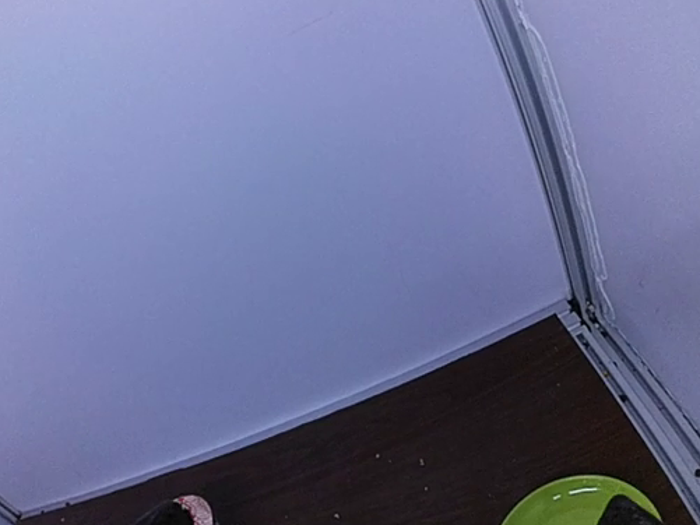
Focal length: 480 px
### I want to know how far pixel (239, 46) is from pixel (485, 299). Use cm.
My estimate is 42 centimeters.

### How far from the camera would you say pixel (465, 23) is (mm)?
Somewhere near 436 millimeters.

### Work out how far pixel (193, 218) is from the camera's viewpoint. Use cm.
Estimated at 52 centimeters.

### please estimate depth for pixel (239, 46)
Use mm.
The depth is 437 millimeters.

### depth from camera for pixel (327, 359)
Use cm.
61 centimeters.

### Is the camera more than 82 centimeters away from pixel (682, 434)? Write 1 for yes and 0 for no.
0

